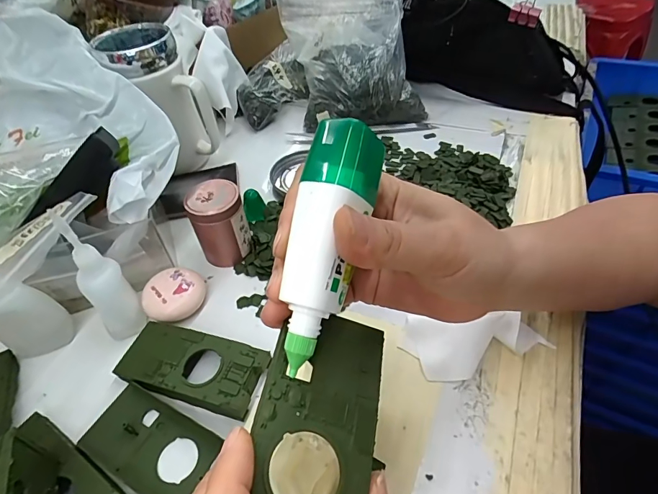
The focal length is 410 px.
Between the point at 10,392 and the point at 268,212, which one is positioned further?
the point at 268,212

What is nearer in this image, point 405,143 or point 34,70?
point 34,70

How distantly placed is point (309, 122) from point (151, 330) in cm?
30.7

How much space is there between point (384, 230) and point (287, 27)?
17.53 inches

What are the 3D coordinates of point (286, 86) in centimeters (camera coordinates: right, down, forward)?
(-5.4, -20.4, 52.4)

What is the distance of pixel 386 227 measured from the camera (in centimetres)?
15.9

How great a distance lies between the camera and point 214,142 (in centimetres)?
44.1

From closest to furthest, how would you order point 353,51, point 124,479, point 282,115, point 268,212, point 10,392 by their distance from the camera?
point 124,479 → point 10,392 → point 268,212 → point 353,51 → point 282,115

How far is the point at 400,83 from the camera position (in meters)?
0.48

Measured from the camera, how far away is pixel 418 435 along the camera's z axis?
0.851ft

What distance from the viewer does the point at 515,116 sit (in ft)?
1.64

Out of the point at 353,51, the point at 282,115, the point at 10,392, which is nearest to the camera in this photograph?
the point at 10,392

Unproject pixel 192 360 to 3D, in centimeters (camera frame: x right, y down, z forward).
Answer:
(-9.5, 7.9, 28.7)

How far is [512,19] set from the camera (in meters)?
0.48

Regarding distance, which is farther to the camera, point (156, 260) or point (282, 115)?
point (282, 115)

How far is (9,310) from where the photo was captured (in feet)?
0.93

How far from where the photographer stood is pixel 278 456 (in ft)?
0.48

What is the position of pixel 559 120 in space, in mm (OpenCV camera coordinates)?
(275, -150, 491)

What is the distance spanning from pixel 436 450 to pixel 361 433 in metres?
0.12

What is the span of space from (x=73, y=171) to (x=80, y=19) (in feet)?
1.15

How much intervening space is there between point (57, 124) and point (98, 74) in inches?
2.23

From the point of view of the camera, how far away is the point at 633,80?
0.76 m
